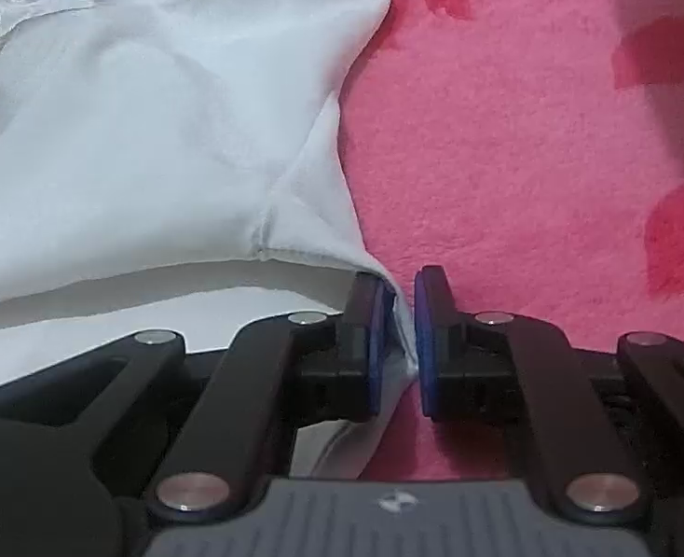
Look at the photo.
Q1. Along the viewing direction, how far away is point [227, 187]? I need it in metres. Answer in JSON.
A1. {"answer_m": 0.149}

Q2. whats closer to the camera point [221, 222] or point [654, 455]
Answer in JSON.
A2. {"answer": "point [654, 455]"}

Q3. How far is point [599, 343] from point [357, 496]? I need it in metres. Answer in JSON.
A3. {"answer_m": 0.084}

